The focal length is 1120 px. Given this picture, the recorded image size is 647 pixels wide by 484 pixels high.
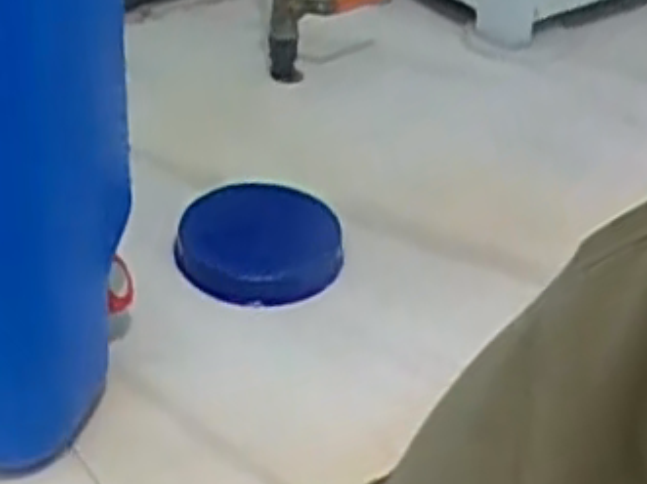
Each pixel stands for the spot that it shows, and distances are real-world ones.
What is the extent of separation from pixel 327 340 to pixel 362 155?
1.769 ft

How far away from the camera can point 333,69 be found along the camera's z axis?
3.740ft

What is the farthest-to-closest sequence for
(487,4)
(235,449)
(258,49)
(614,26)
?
1. (258,49)
2. (614,26)
3. (487,4)
4. (235,449)

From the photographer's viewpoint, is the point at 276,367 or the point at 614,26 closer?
the point at 276,367

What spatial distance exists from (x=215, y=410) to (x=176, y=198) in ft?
1.297

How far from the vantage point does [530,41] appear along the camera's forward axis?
1117mm

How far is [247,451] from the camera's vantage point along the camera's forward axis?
0.712 m

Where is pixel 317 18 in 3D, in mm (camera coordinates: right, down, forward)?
(-6, -212, 1061)

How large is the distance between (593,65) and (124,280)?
62.5 cm

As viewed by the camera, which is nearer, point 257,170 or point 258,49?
point 257,170

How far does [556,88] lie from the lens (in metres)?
1.128

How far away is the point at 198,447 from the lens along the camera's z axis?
27.59 inches

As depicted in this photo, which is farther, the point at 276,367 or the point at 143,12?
the point at 143,12

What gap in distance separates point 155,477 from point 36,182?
216mm

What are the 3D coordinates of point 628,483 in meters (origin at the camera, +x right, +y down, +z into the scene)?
(0.050, 0.040, 0.187)

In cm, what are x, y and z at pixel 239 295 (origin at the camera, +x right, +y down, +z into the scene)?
(-5.9, 3.8, 77.8)

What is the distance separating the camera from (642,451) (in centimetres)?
18.8

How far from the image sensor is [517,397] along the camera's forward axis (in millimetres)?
209

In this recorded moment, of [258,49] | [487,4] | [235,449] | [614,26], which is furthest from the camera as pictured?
[258,49]

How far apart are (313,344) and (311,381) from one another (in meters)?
0.026

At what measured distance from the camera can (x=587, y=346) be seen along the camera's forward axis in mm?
200

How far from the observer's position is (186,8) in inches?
46.74

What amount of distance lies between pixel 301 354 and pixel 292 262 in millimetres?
66
